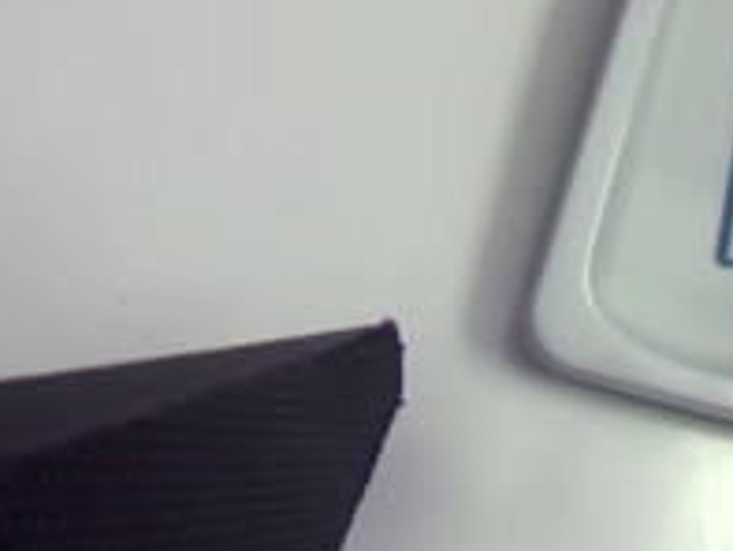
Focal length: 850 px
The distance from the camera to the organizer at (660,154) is 23.7 centimeters.
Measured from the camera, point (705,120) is 23.9 centimeters away.
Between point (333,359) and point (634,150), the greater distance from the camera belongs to point (634,150).
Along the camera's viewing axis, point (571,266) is 19.9 centimeters out.
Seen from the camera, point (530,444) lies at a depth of 22.3 centimeters.
